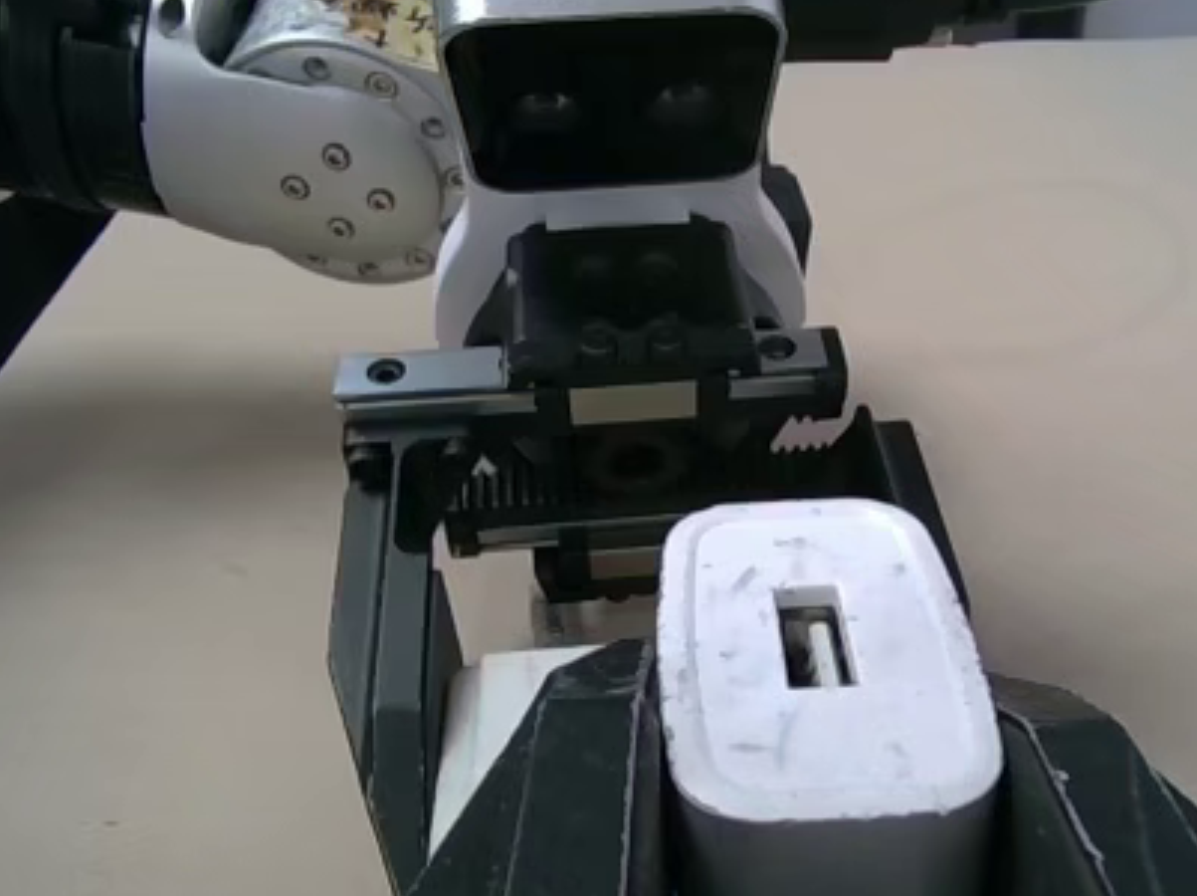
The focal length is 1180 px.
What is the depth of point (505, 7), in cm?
13.1
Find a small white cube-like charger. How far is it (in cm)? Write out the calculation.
Location: (834, 757)
Opposite edges: (679, 857), (986, 837)
Size in the image = √((986 − 679)² + (857 − 837)²) = 308 px
Real size ≈ 2.0 cm
Depth = focal length × real size / size in the image = 1180 × 2.0 / 308 = 7.7 cm
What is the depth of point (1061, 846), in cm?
6.9
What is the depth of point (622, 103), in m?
0.15
